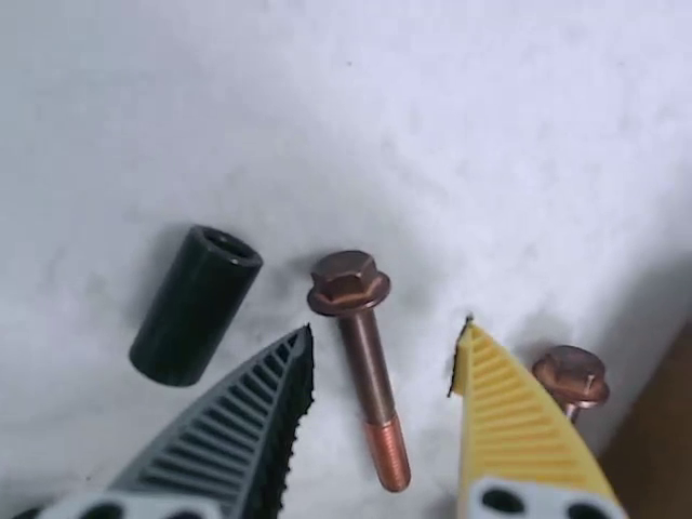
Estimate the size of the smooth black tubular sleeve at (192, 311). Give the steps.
True span ≈ 4.1 cm
Edges: (157, 380), (231, 236)
Span in the image = √((231 - 157)² + (380 - 236)²) = 162 px
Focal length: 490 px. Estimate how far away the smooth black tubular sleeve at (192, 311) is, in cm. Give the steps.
Depth = focal length × true span / span in the image = 490 × 4.1 / 162 = 12.4 cm
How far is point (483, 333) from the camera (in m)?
0.12
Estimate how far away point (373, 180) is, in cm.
13.3
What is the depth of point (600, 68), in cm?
13.3
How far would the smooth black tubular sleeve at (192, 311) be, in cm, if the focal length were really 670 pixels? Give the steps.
Depth = focal length × true span / span in the image = 670 × 4.1 / 162 = 17.0 cm
